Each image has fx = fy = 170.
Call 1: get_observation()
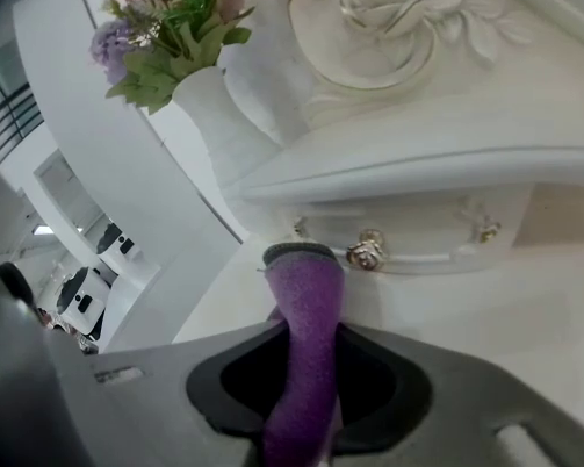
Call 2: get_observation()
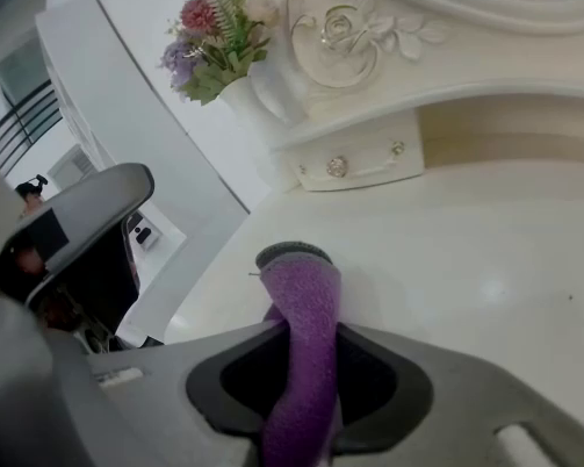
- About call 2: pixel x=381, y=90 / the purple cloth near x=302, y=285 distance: 0.278 m
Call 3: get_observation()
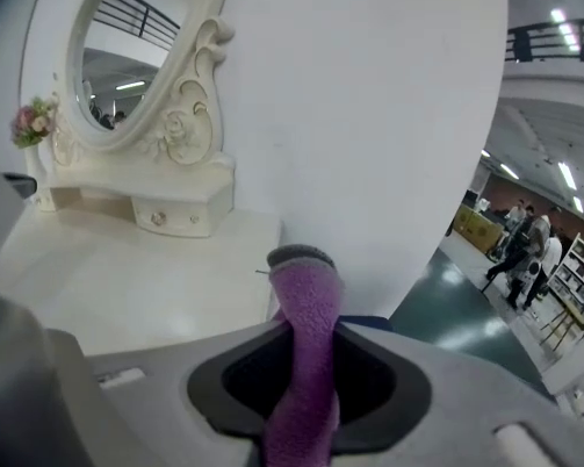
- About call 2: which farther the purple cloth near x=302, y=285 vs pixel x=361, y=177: pixel x=361, y=177
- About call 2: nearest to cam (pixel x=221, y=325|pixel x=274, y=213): pixel x=221, y=325
